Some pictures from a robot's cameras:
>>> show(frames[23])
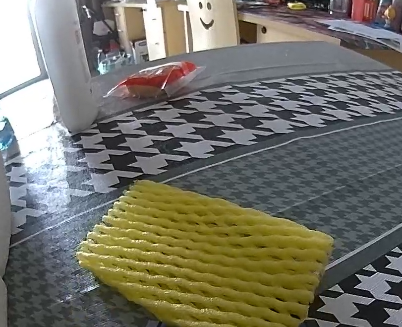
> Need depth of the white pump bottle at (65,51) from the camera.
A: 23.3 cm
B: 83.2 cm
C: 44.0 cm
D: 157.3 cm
A
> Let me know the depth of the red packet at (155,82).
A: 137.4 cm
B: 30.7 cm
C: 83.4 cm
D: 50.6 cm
B
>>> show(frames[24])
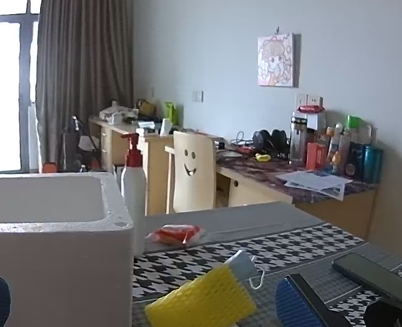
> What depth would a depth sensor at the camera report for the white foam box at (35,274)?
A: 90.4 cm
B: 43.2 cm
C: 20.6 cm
C
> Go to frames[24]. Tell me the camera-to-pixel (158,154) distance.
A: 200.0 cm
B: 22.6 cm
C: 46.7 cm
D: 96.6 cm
A
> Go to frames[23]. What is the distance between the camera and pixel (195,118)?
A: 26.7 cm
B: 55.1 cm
A
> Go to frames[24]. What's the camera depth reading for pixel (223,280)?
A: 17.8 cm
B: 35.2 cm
B
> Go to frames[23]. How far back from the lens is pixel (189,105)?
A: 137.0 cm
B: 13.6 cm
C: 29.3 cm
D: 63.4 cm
C
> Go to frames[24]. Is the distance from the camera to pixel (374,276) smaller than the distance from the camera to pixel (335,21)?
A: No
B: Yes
B
